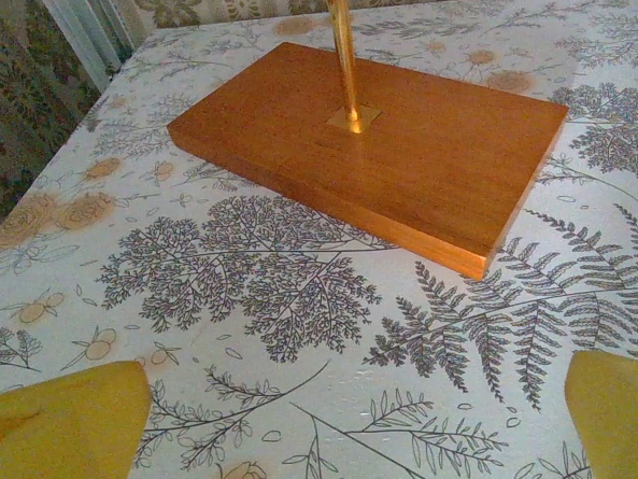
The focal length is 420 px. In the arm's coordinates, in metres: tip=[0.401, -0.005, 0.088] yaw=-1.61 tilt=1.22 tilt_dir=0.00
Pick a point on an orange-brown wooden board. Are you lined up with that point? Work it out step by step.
Orange-brown wooden board: pixel (371, 142)
Spot straight below the gripper: (377, 463)
Error right in the image ≈ 0.006 m
Error up in the image ≈ 0.153 m
Image right, in the arm's axes = (cos(yaw), sin(yaw)) = (cos(-1.61), sin(-1.61)) = (-0.039, -0.999)
Image up, in the arm's axes = (-sin(yaw), cos(yaw)) = (0.999, -0.039)
Move = error right × image right + error up × image up = 0.006 × (-0.039, -0.999) + 0.153 × (0.999, -0.039) = (0.153, -0.012) m
Target = tip + move = (0.401, -0.005) + (0.153, -0.012) = (0.554, -0.017) m
Length of the move = √(0.153² + (-0.012)²) = 0.153 m
Lined up (within 0.02 m)? 0.153 ≥ 0.02, so no
